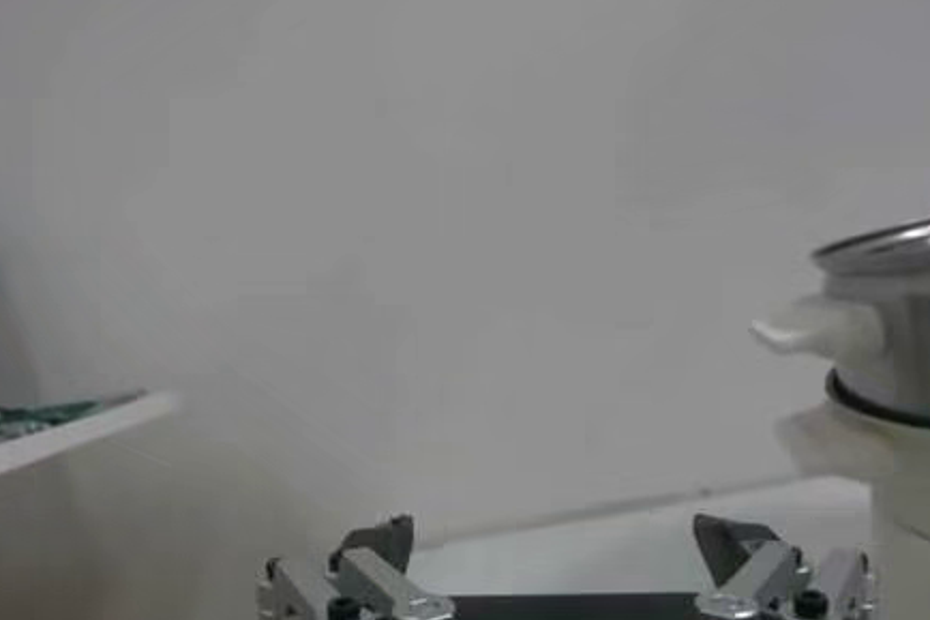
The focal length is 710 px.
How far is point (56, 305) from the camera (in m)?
0.724
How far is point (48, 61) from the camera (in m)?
0.687
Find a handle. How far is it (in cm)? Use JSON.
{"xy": [823, 327], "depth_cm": 31.4}
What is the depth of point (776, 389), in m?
0.644
